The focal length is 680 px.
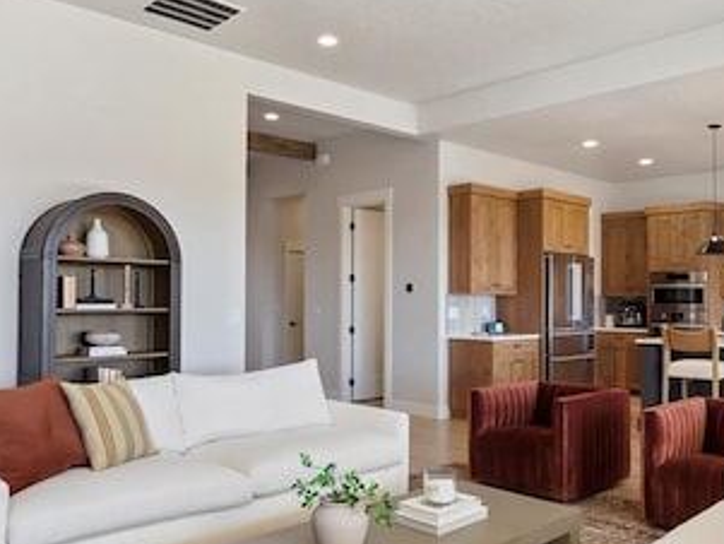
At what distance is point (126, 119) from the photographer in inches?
199

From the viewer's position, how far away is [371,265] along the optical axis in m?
8.24

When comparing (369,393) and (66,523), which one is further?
(369,393)

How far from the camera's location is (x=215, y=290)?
5.47 metres

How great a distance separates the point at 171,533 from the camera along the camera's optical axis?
10.1 feet

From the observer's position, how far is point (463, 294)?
7.25 m

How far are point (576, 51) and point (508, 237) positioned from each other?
267 cm

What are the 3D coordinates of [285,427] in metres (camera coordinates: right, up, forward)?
(-0.44, -0.93, 4.10)

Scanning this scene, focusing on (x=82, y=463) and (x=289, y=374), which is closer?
(x=82, y=463)

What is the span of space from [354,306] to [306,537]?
5.52 m

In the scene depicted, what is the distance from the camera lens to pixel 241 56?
5.59 metres

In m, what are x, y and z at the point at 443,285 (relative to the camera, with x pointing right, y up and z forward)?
(0.87, -0.14, 7.06)

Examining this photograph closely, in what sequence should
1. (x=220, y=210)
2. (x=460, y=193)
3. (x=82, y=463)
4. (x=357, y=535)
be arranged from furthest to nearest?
(x=460, y=193), (x=220, y=210), (x=82, y=463), (x=357, y=535)

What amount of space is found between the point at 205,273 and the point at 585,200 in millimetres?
4756

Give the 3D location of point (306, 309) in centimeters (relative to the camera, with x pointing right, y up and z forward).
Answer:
(-65, -46, 844)

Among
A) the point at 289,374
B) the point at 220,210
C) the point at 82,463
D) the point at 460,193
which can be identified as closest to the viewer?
the point at 82,463

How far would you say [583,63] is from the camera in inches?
212

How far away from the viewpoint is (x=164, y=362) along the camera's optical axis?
499 centimetres

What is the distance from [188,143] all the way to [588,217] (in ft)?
16.8

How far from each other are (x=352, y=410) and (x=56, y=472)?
5.83ft

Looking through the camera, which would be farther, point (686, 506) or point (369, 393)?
point (369, 393)

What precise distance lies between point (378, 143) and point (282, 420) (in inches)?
166

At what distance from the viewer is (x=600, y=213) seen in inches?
367
